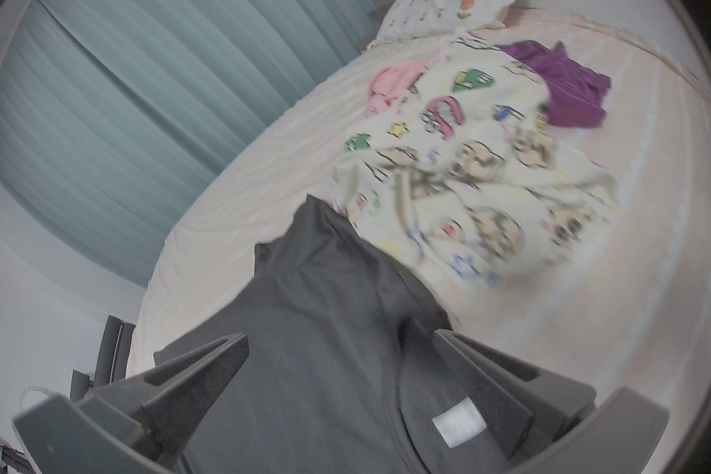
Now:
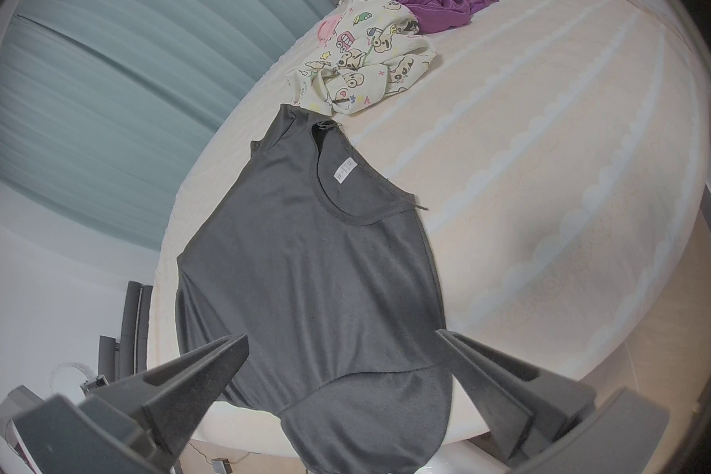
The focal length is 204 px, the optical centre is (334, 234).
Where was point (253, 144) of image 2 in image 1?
[259, 246]
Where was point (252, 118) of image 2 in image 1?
[258, 183]
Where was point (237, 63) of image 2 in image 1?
[249, 102]
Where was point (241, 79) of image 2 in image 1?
[251, 121]
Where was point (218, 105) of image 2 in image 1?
[222, 145]
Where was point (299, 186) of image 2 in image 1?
[360, 413]
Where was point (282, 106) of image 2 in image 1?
[311, 200]
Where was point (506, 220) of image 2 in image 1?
out of view
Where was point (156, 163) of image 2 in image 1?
[149, 197]
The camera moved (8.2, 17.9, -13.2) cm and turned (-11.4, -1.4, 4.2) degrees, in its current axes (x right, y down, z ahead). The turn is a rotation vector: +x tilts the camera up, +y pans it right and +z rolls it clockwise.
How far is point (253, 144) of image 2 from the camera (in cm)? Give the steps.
In image 1: (259, 246)
Lens distortion: too large to triangulate
Depth by eye ≈ 42.9 cm
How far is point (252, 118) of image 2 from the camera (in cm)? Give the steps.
In image 1: (258, 183)
Lens distortion: too large to triangulate
Depth by eye ≈ 62.0 cm
